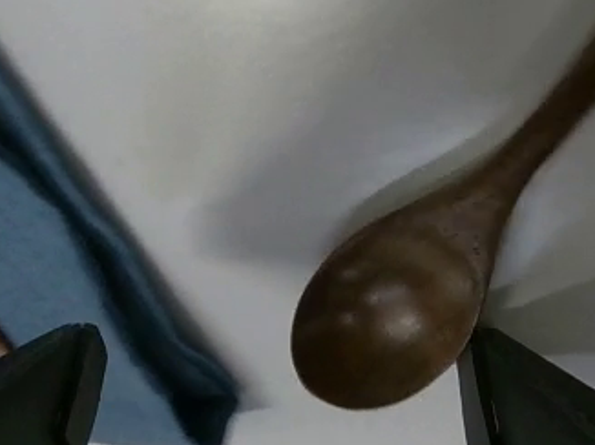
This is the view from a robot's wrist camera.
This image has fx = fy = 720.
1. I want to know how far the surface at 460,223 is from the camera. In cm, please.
12.5 cm
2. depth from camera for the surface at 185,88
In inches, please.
5.5 in
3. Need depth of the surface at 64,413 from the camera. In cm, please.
13.4 cm
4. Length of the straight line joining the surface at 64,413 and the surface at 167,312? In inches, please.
2.2 in
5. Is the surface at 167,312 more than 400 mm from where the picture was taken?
no
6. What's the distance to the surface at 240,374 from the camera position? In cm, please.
19.2 cm
